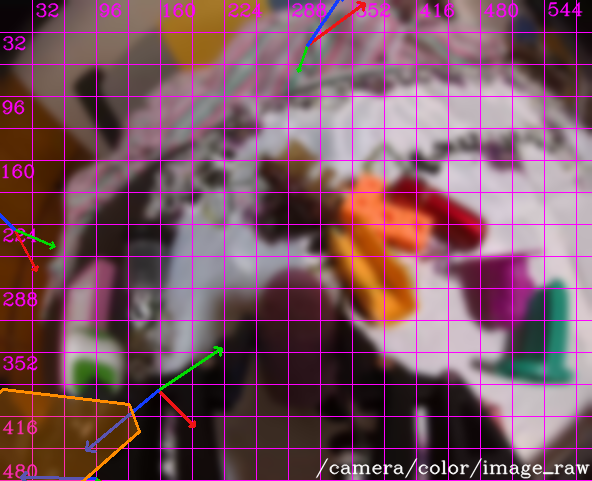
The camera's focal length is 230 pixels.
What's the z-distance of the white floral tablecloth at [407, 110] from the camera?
~192 mm

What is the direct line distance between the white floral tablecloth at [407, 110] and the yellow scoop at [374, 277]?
~207 mm

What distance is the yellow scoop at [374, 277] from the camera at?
~122 mm

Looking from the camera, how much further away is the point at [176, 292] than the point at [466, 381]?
~95 mm

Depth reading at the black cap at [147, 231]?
~181 mm

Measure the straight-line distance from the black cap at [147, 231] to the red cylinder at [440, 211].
~239 mm

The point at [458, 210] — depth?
~115 mm

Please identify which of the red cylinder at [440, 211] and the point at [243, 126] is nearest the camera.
The red cylinder at [440, 211]

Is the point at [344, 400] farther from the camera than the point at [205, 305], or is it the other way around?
The point at [205, 305]

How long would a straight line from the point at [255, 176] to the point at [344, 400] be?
~201 mm

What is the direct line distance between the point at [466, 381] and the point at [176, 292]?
~233 mm

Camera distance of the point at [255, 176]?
~209 mm

